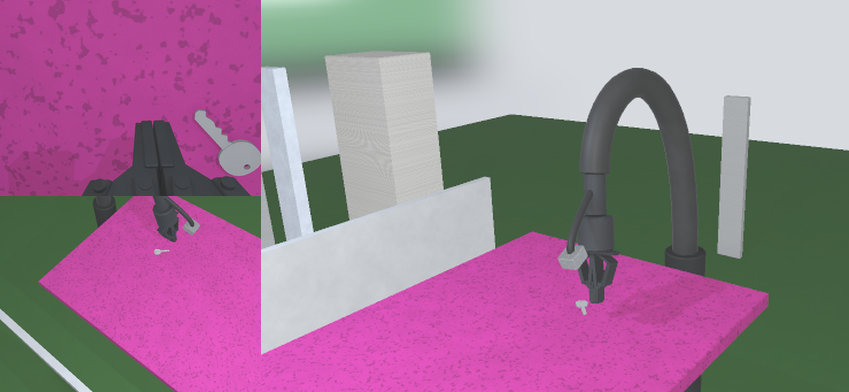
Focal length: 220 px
[request] i need the depth for the spot at [91, 55]
A) 867 mm
B) 464 mm
C) 248 mm
D) 133 mm
[reply] D) 133 mm
[request] Tell me the distance from the camera to the spot at [202, 129].
A) 138 mm
B) 270 mm
C) 525 mm
D) 71 mm
[reply] A) 138 mm
[request] Of the two, the spot at [38, 181] and the spot at [248, 32], which one is farther back?
A) the spot at [38, 181]
B) the spot at [248, 32]
[reply] A) the spot at [38, 181]
